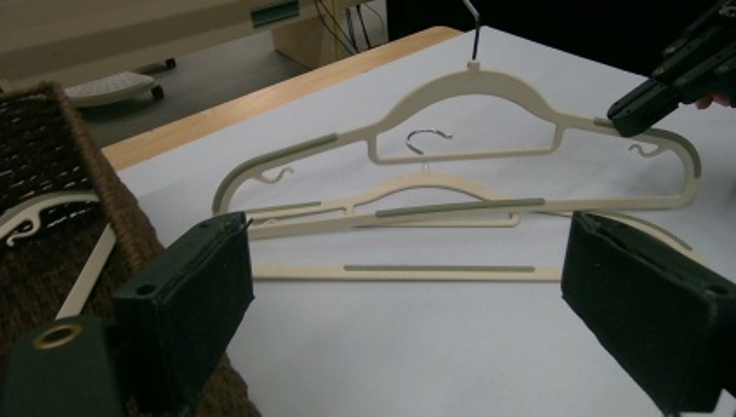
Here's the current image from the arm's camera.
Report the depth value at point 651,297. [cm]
That's 6.9 centimetres.
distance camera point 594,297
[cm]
It's roughly 8.5 centimetres from the lens.
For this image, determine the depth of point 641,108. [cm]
28.3 centimetres or so.
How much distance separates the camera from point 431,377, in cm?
That's 23.9 centimetres.
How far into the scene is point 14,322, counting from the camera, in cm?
Somewhere near 26.2 centimetres.
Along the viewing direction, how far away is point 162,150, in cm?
I'd estimate 45.2 centimetres.
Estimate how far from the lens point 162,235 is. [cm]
It's about 32.9 centimetres away.
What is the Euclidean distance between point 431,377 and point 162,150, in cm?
Just about 40.1 centimetres.
